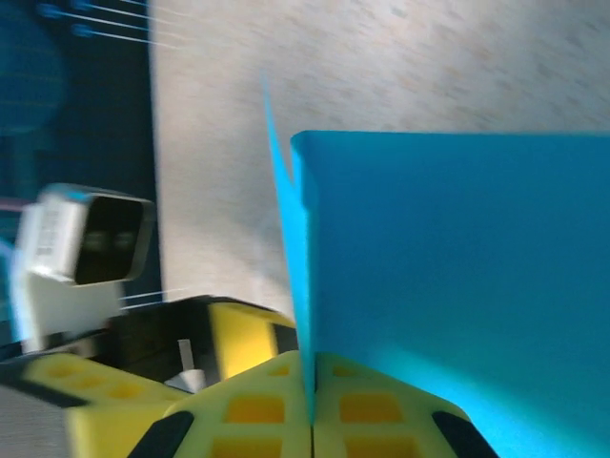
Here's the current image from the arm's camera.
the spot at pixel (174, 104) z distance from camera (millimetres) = 492
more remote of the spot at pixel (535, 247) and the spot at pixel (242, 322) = spot at pixel (242, 322)
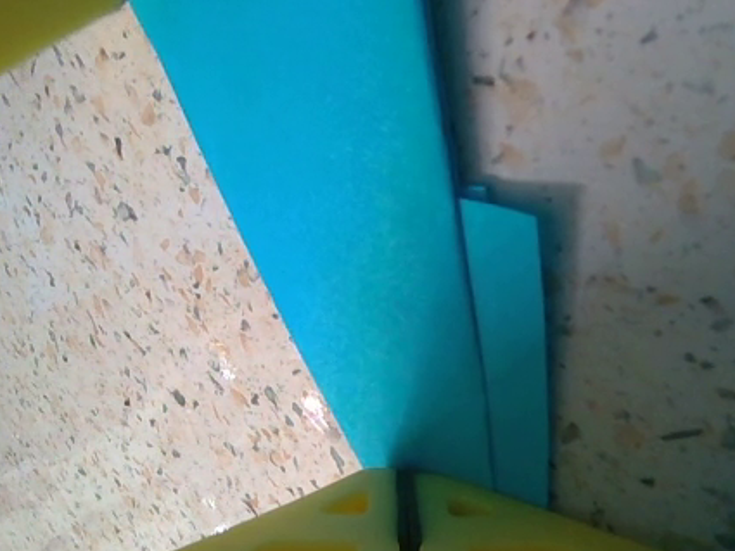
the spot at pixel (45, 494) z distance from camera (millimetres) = 214
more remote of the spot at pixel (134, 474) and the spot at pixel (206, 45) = spot at pixel (134, 474)
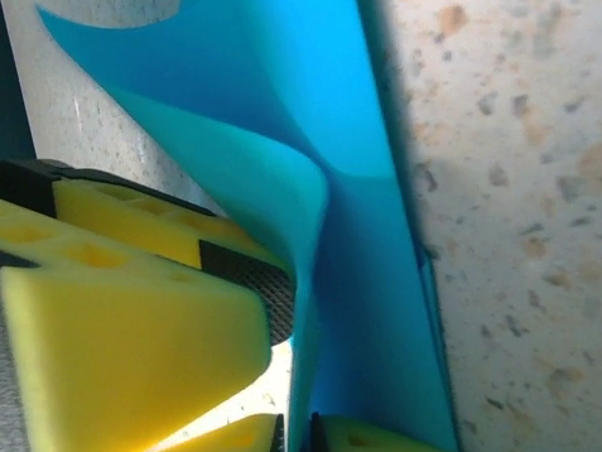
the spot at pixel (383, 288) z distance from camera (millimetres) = 76
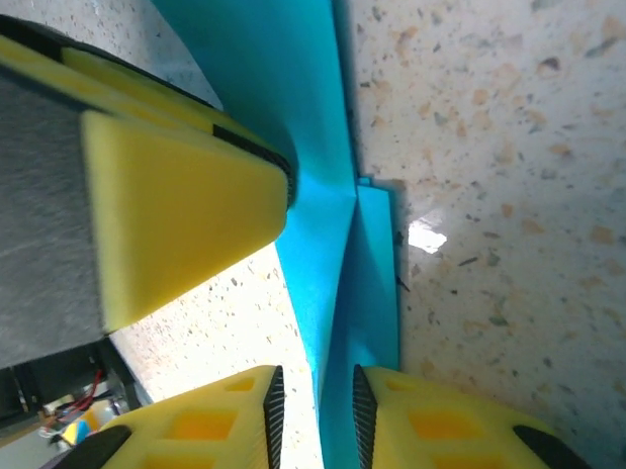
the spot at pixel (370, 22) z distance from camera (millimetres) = 73
